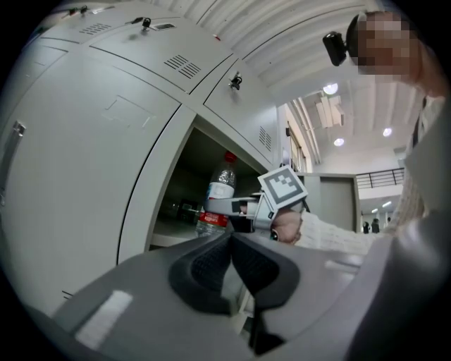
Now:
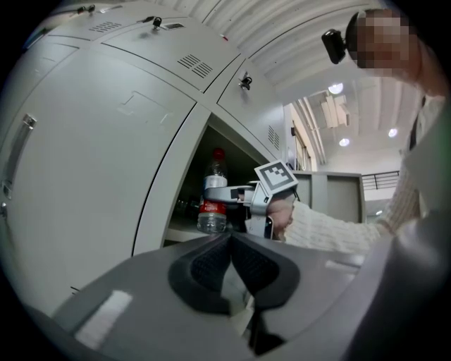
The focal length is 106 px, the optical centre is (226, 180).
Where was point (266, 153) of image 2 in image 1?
[256, 155]
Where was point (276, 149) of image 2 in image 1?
[268, 150]
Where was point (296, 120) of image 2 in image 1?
[291, 121]
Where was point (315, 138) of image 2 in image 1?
[310, 138]
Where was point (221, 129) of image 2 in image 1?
[208, 131]
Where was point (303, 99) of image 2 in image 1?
[298, 100]
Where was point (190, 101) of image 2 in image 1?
[174, 103]
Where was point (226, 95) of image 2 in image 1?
[214, 96]
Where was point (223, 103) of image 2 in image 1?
[210, 105]
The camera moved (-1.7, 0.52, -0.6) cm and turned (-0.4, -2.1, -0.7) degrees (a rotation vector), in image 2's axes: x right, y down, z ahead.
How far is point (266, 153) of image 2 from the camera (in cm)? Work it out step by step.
In image 1: (256, 155)
Lens distortion: small
Without the rotation = (256, 155) rotated by (0.4, 2.1, 0.7) degrees = (261, 154)
Disparity in x = 261 − 266 = -5 px, too small to triangulate
Depth by eye ≈ 26.6 cm
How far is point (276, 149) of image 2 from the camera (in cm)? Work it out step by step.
In image 1: (268, 150)
Lens distortion: small
Without the rotation = (268, 150) rotated by (0.4, 2.1, 0.7) degrees = (273, 149)
Disparity in x = 273 − 276 = -3 px, too small to triangulate
Depth by eye ≈ 31.2 cm
